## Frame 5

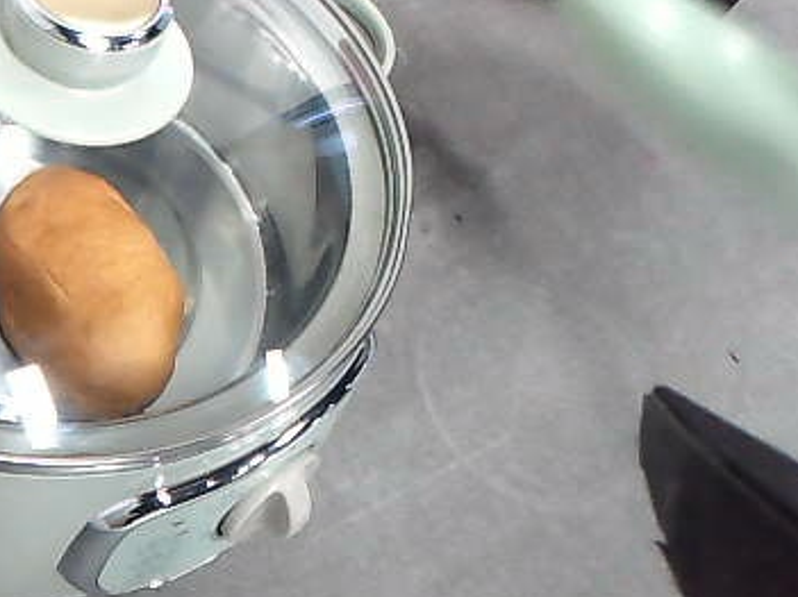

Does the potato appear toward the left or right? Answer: left
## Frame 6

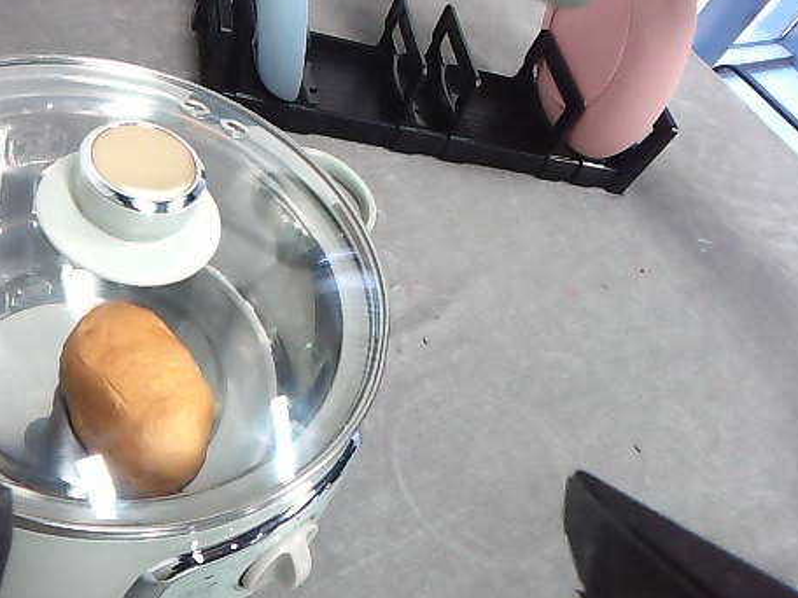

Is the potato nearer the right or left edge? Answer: left
